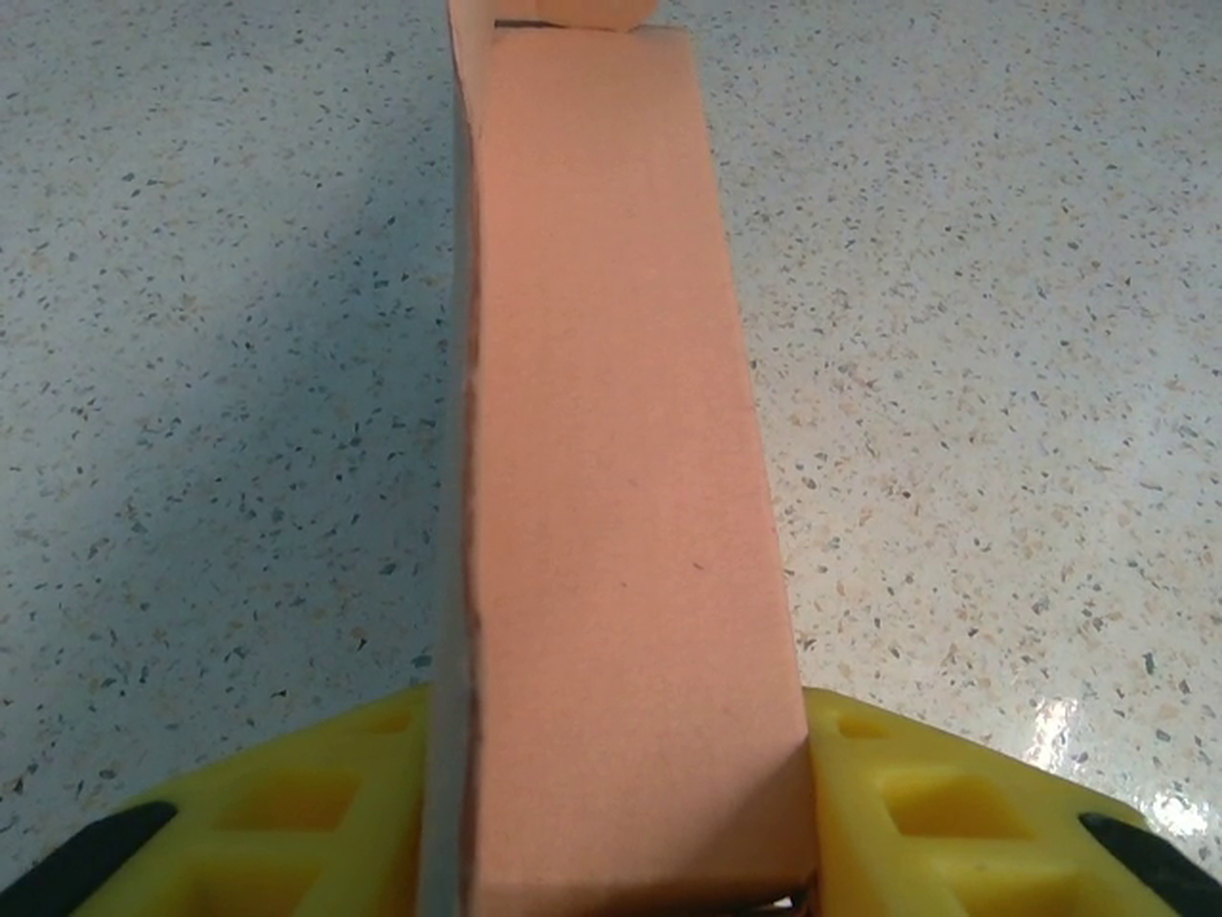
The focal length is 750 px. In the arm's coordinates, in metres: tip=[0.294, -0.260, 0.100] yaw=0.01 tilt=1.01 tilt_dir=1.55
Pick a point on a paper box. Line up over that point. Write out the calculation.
Paper box: pixel (611, 478)
Going straight down, the gripper lands at: (621, 730)
Offset right in the picture ≈ -0.002 m
Offset up in the picture ≈ 0.024 m
Picture right, in the arm's axes = (cos(yaw), sin(yaw)) = (cos(0.01), sin(0.01)) = (1.000, 0.010)
Picture up, in the arm's axes = (-sin(yaw), cos(yaw)) = (-0.010, 1.000)
Move = offset right × picture right + offset up × picture up = -0.002 × (1.000, 0.010) + 0.024 × (-0.010, 1.000) = (-0.002, 0.024) m
Goal = tip + move = (0.294, -0.260) + (-0.002, 0.024) = (0.292, -0.236) m
Distance to move = √((-0.002)² + 0.024²) = 0.024 m
Lined up before the move (within 0.02 m)? 0.024 ≥ 0.02, so no
